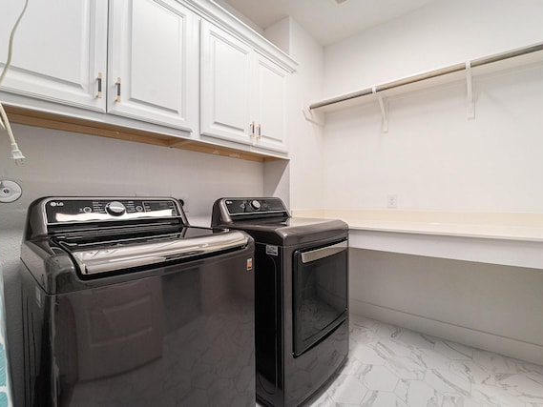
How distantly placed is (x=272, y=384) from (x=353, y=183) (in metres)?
1.80

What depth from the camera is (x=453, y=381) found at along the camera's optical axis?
1528 mm

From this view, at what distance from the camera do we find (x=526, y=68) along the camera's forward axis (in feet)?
5.50

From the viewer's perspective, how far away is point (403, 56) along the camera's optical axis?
86.4 inches

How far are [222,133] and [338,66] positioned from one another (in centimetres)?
165

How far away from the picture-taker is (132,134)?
1.49 metres

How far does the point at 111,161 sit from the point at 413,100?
7.49ft

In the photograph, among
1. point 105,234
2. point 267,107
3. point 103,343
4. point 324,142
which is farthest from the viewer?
point 324,142

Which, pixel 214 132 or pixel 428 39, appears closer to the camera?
pixel 214 132

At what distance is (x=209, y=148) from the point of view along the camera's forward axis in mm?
1824

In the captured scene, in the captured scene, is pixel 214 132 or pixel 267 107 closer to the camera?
pixel 214 132

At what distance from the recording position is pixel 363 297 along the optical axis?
246cm

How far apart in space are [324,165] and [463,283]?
1560 millimetres

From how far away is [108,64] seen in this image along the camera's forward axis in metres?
1.17

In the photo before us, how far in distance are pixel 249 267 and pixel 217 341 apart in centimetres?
31

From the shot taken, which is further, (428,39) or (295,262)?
(428,39)

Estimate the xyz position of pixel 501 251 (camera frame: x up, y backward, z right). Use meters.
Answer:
(-0.25, -1.29, 1.19)

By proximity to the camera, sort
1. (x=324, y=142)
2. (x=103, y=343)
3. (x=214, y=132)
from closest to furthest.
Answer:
(x=103, y=343) < (x=214, y=132) < (x=324, y=142)

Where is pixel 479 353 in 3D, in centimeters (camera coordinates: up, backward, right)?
(-109, -182, 151)

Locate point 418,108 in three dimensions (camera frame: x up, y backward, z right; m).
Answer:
(0.80, -2.13, 1.24)

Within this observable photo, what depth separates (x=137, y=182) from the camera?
1553mm

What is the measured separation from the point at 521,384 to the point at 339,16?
2.94m

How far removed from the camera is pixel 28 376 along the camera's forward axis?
1.02 m
